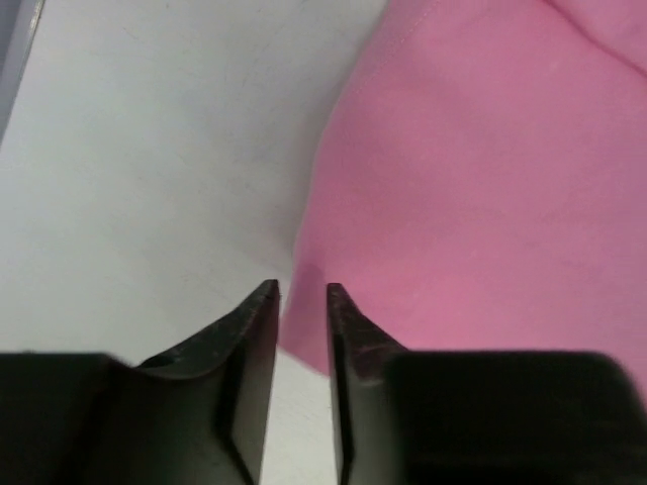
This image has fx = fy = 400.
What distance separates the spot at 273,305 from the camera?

about 14.6cm

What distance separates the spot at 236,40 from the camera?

about 17.9cm

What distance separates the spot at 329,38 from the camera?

about 17.2cm

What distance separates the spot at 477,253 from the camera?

about 19.3cm

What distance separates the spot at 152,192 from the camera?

about 21.7cm

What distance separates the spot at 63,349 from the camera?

about 27.7cm

